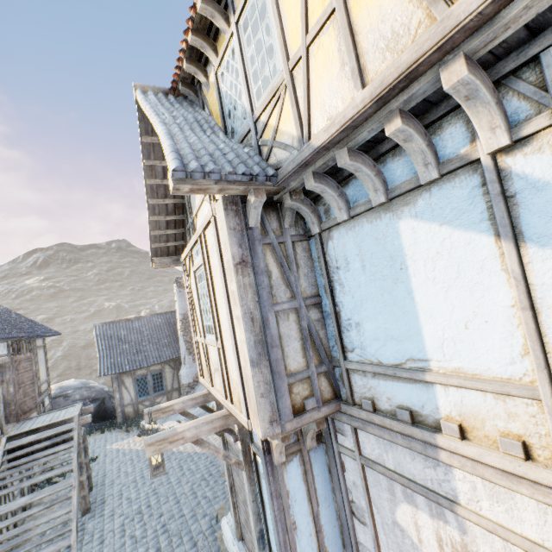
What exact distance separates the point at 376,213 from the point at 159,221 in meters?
5.39

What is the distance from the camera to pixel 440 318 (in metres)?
2.50

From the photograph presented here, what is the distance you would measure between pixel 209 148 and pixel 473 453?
13.7ft

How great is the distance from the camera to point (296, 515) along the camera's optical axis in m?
3.84

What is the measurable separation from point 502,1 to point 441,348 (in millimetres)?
2400

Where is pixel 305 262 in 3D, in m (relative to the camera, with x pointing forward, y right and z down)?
(3.85, 0.41, -0.19)

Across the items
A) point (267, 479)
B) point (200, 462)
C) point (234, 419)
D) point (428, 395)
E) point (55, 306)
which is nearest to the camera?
point (428, 395)

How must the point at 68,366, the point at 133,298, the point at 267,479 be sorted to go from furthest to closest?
the point at 133,298
the point at 68,366
the point at 267,479

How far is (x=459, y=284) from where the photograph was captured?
2.33m

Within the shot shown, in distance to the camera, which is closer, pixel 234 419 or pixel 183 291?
pixel 234 419

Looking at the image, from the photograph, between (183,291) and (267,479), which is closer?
(267,479)

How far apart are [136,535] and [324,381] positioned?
26.6 ft

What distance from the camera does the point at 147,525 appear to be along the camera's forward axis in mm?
7762

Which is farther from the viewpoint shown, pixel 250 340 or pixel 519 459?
pixel 250 340

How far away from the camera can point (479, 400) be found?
230 centimetres

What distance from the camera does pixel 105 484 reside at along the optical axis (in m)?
10.2

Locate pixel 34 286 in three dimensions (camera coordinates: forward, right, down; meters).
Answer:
(75.88, -66.27, 2.96)

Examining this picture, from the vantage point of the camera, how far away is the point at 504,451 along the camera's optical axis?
2146 millimetres

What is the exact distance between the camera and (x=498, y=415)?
219cm

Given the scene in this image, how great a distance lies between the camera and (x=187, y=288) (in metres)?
6.52

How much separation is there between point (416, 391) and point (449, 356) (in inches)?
22.0

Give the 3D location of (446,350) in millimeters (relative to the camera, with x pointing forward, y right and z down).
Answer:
(2484, 1533, 672)

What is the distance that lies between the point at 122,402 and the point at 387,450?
17400 millimetres
